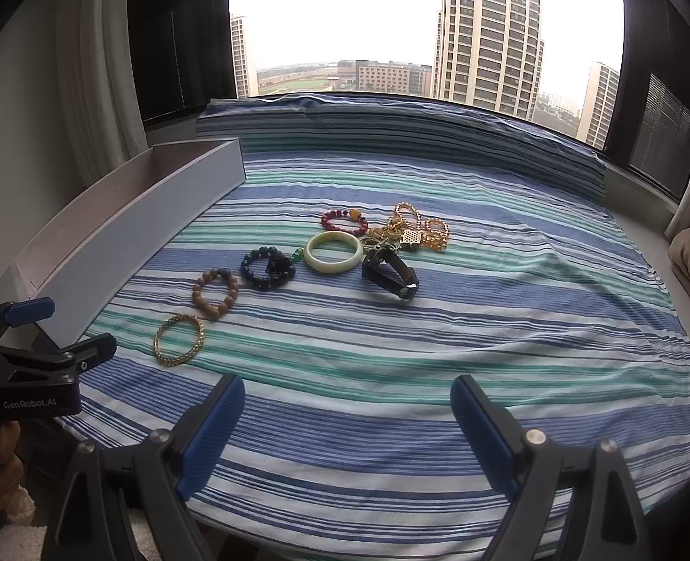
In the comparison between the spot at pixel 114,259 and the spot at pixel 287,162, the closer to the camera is the spot at pixel 114,259.
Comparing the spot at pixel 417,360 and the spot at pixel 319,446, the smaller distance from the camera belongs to the spot at pixel 319,446.
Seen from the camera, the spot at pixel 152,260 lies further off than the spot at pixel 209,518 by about 9in.
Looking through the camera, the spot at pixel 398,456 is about 8in away.
